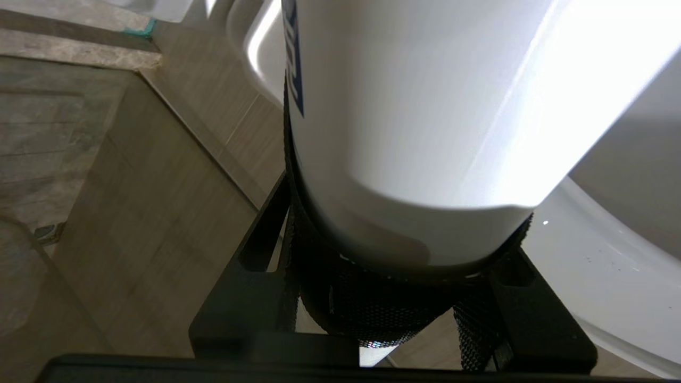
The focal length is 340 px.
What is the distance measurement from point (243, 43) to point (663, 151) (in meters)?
0.26

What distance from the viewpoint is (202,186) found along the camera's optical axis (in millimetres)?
717

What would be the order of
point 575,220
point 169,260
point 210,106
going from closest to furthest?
point 575,220
point 210,106
point 169,260

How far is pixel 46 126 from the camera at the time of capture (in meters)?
0.67

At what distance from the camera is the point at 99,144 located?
2.675 feet

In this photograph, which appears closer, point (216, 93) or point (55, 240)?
point (216, 93)

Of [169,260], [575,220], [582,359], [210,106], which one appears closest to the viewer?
[582,359]

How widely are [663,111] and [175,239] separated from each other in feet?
2.81

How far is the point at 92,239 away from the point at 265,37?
989 millimetres

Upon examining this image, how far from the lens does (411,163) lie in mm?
52

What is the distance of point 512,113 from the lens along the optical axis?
0.04m

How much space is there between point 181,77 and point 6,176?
0.42 metres

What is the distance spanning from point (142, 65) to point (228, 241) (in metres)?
0.40

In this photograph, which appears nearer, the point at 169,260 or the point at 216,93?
the point at 216,93

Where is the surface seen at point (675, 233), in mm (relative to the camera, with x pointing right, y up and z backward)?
(201, -27, -202)

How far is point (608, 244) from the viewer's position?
193 mm

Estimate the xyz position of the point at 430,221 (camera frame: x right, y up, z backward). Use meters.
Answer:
(0.015, -0.006, -0.059)

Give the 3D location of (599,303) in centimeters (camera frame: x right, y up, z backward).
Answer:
(16.0, -7.2, -20.8)

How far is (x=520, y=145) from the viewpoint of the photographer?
49 millimetres

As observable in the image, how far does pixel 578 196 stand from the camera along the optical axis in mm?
184

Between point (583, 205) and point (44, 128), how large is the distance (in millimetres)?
883

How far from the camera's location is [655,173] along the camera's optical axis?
0.20 m

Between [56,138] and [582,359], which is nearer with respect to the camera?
[582,359]
